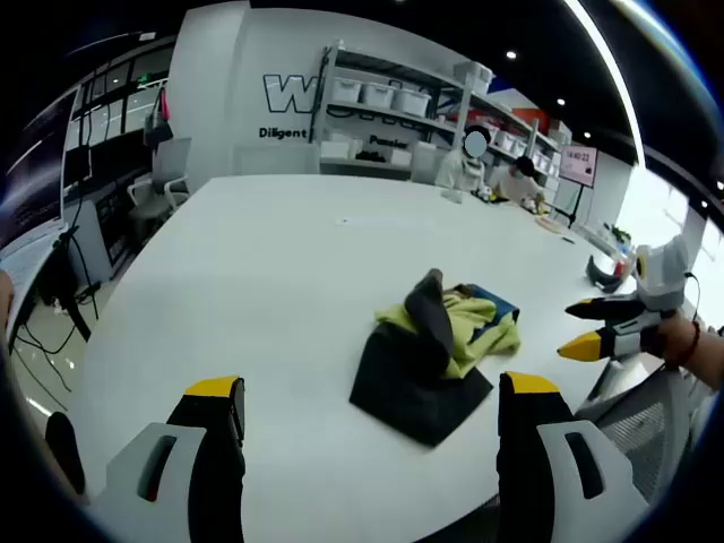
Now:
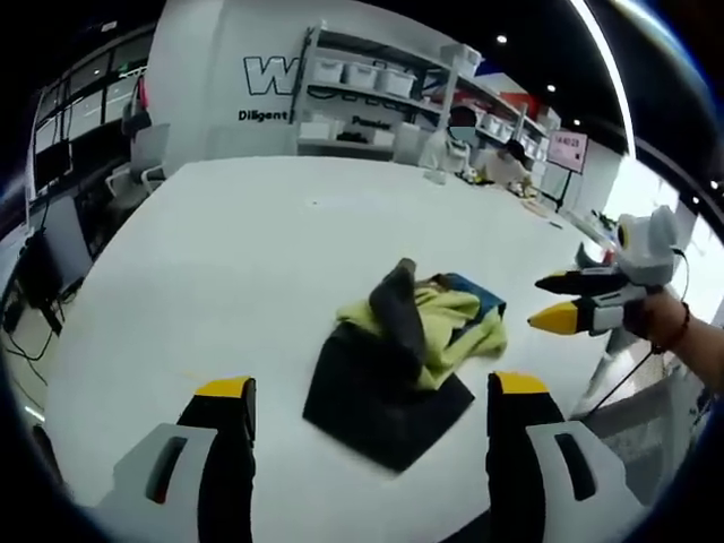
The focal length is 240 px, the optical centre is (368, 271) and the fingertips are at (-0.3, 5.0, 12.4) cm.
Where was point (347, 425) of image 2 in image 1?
[388, 407]
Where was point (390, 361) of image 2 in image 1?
[424, 353]
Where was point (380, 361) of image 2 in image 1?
[416, 353]
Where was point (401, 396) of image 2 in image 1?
[432, 383]
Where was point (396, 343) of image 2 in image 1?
[430, 338]
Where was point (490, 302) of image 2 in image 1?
[505, 309]
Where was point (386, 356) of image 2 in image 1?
[420, 349]
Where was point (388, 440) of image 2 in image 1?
[422, 420]
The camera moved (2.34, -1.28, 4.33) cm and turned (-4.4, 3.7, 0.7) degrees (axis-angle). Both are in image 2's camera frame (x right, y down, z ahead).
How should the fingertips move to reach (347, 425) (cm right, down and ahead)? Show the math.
Same point in image 1: (388, 407)
Lens distortion: too large to triangulate
Estimated depth ≈ 16.1 cm
Right of the camera ≈ -1.6 cm
Down from the camera ≈ 12.2 cm
From the fingertips = (right, down, depth) - fingertips = (-1.6, 12.2, 16.1) - (-0.3, 5.0, 12.4) = (-1.3, 7.2, 3.7) cm
Is that point where the fingertips would close? no
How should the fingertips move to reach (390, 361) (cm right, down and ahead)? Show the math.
Same point in image 1: (424, 353)
Lens distortion: small
Without the rotation = (424, 353) rotated by (4.4, -3.7, -0.7) degrees = (408, 331)
Shift in y = 331 - 361 = -30 px
Pixels from centre = 331 - 271 = 60 px
Depth = (focal length * move down - pixels from centre * move ahead) / shift = (240 * (-1.28) - 60 * 4.33) / (-30) = (-307.2 - 259.8) / (-30) = -567 / (-30) = 18.9 cm
Right of the camera ≈ 1.9 cm
Down from the camera ≈ 7.5 cm
From the fingertips = (right, down, depth) - fingertips = (1.9, 7.5, 18.9) - (-0.3, 5.0, 12.4) = (2.2, 2.5, 6.5) cm
Is that point where the fingertips would close? no
